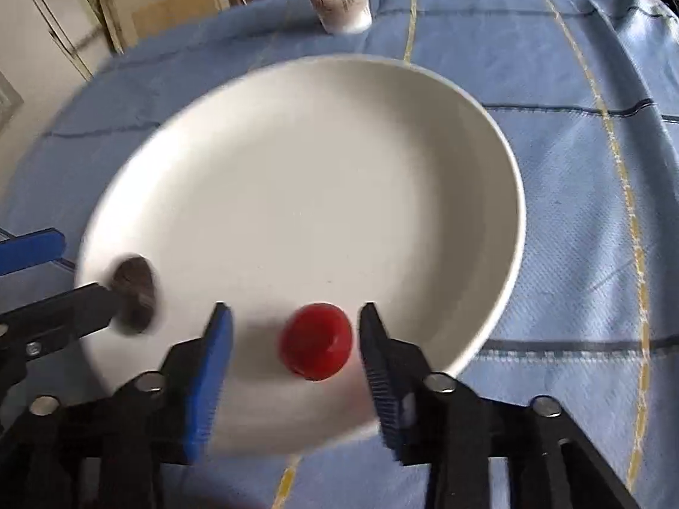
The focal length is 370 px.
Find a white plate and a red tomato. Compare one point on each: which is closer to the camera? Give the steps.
White plate: at (349, 180), depth: about 21.9 cm
Red tomato: at (316, 337), depth: about 13.7 cm
Depths: 13.7 < 21.9
Answer: red tomato
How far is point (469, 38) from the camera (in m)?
0.28
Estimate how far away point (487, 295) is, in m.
0.13
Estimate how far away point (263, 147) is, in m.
0.26
